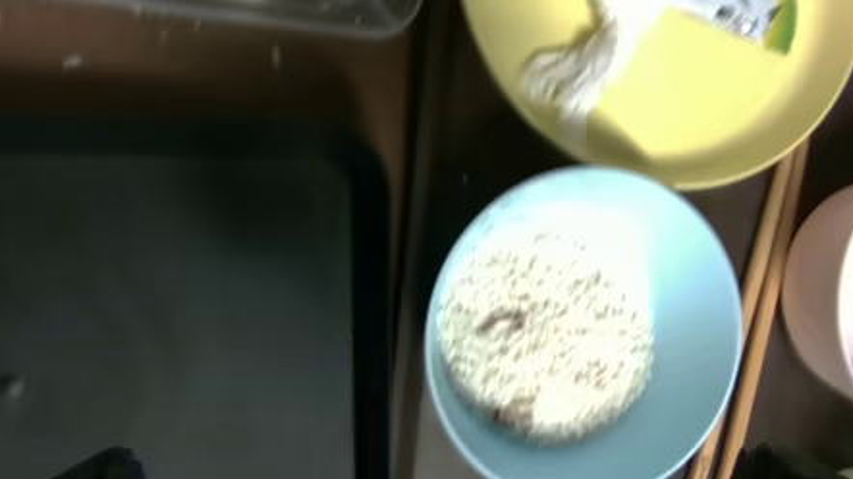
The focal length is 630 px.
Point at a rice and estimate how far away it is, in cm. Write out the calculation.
Position in the image: (545, 302)
Endpoints: (528, 223), (565, 440)
Span in pixels = √((565 - 528)² + (440 - 223)²) = 220 px
Real span ≈ 9.4 cm
Distance from the camera = focal length × real span / span in pixels = 630 × 9.4 / 220 = 26.9 cm
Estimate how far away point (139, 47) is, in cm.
23.0
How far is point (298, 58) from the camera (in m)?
0.242
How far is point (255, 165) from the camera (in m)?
0.239
